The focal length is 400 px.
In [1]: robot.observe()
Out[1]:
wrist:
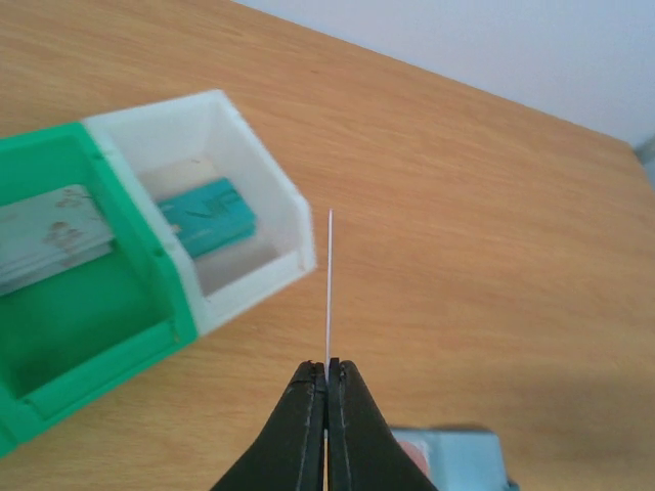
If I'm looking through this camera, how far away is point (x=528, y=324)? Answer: 47 centimetres.
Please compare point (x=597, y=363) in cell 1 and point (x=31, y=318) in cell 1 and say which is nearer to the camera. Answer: Point (x=31, y=318) in cell 1.
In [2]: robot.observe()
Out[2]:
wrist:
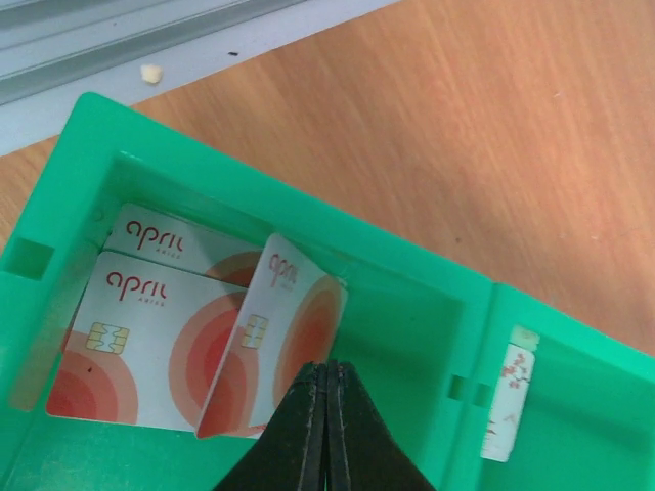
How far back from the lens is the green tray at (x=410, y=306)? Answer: 14 centimetres.
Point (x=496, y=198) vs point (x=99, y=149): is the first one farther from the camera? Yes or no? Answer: Yes.
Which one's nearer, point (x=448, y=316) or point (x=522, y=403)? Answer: Point (x=448, y=316).
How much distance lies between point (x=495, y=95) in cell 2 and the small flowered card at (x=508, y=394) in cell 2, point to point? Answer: 17 centimetres.
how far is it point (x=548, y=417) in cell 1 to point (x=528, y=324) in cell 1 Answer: 10 centimetres.
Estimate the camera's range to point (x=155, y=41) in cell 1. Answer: 47 centimetres.
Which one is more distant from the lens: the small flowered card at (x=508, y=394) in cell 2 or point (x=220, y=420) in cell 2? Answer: The small flowered card at (x=508, y=394) in cell 2.
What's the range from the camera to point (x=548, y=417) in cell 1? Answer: 42 centimetres.
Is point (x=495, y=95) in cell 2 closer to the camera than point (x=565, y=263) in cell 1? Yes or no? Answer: Yes.
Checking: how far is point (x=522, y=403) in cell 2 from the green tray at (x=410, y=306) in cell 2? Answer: 12 centimetres.
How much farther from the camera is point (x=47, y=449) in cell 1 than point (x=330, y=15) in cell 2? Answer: 6 centimetres.
